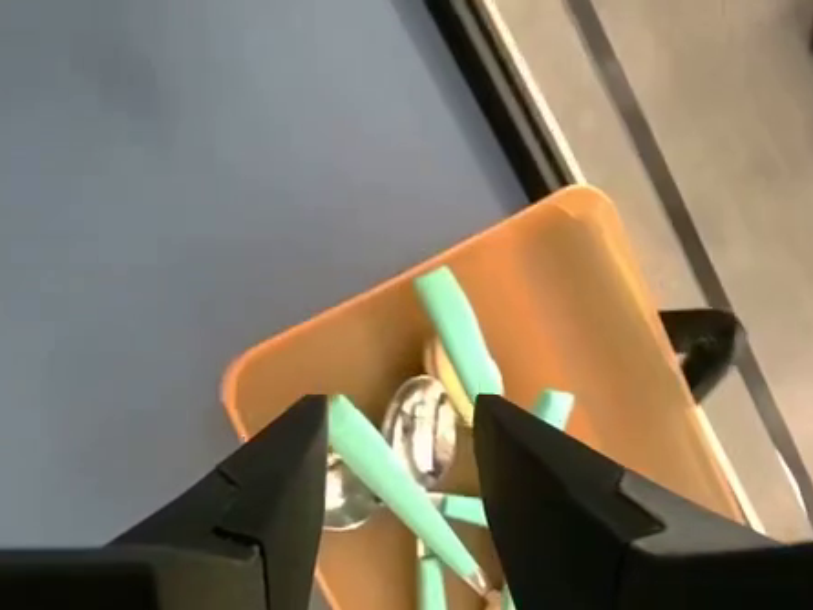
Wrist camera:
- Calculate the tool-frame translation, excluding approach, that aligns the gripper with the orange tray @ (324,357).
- left: 2.6 centimeters, down: 5.2 centimeters
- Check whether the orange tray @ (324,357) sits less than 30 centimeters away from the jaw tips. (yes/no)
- yes
